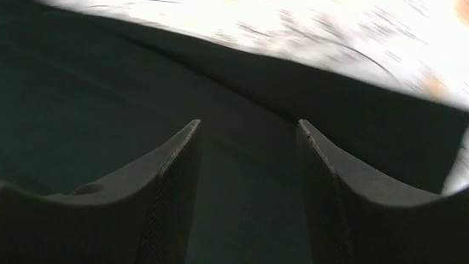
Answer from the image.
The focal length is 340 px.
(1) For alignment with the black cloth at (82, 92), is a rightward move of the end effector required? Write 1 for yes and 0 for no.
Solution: 0
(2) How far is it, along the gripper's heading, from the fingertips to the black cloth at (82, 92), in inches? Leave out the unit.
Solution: 5.5
